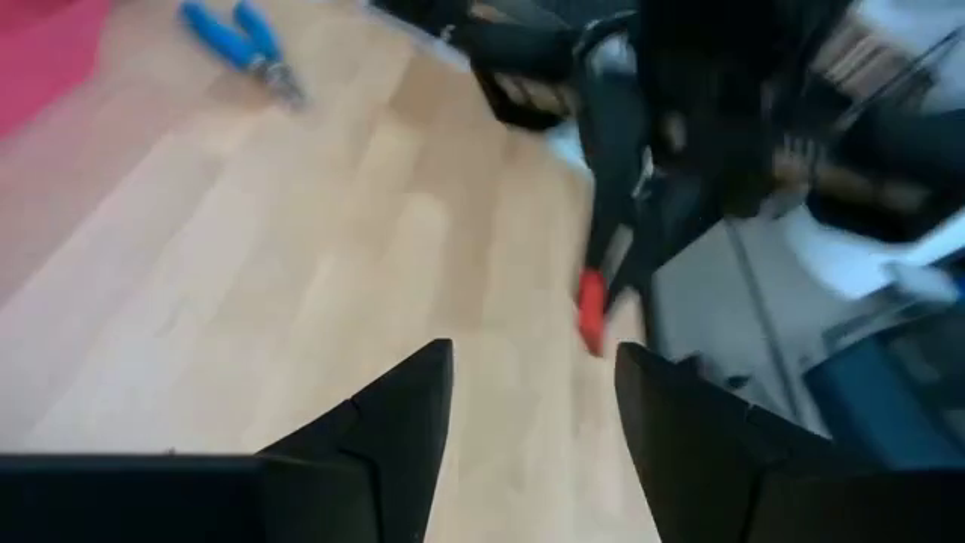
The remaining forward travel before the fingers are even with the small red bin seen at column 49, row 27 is 0.241 meters.
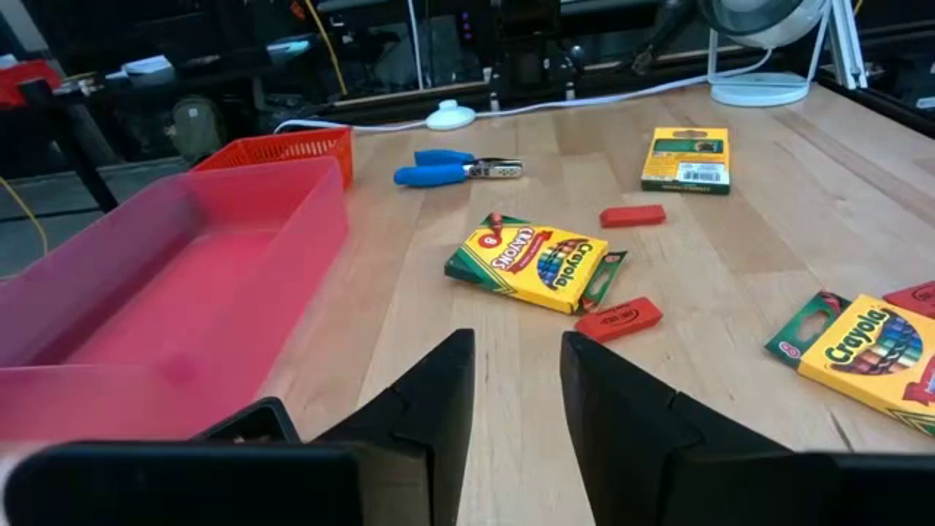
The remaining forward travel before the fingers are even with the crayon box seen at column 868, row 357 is 0.110 meters.
